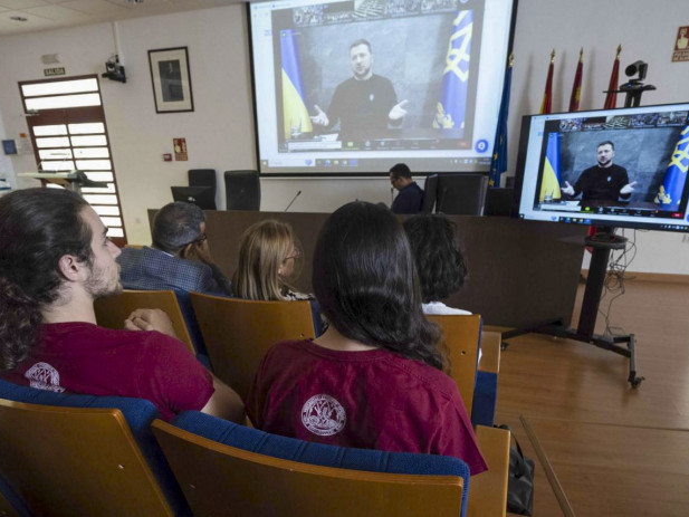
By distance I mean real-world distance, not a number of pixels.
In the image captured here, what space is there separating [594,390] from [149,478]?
2.34 m

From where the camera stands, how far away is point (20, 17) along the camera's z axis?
396 cm

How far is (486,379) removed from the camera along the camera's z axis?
1.45m

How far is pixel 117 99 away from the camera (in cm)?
470

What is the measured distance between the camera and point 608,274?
3.93 m

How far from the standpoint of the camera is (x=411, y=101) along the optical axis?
4004mm

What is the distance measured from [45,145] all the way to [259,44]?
12.2ft

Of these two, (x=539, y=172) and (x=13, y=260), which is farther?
(x=539, y=172)

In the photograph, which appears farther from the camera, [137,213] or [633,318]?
[137,213]

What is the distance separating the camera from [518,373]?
2.29 metres

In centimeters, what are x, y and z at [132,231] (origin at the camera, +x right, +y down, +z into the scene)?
(-320, -40, 525)

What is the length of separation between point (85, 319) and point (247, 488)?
1.91 ft

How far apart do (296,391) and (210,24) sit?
4.85 metres

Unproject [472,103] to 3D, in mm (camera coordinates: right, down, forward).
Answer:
(1304, -1601, 3902)

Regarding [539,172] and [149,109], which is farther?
[149,109]

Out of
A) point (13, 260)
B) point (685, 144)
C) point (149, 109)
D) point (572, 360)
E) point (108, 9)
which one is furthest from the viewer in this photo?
point (149, 109)

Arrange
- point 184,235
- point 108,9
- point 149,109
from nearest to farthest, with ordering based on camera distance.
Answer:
point 184,235 → point 108,9 → point 149,109

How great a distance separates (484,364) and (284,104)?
3851 millimetres

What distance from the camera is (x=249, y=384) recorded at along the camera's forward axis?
146 centimetres

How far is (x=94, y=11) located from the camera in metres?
3.96

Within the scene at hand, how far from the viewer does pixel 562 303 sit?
104 inches

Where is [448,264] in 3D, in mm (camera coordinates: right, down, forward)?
(366, 20, 1350)

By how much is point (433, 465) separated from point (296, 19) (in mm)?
4586
